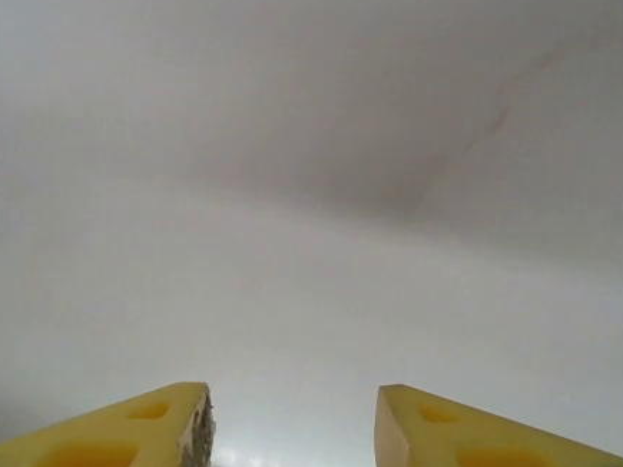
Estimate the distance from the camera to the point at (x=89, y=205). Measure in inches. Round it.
7

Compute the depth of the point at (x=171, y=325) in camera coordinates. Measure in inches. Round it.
7

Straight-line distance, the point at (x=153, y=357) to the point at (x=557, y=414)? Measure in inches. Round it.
5

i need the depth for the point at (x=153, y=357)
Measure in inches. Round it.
7

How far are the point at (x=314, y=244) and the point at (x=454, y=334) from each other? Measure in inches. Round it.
2

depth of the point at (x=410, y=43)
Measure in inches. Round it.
6

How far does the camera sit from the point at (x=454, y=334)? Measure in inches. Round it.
6

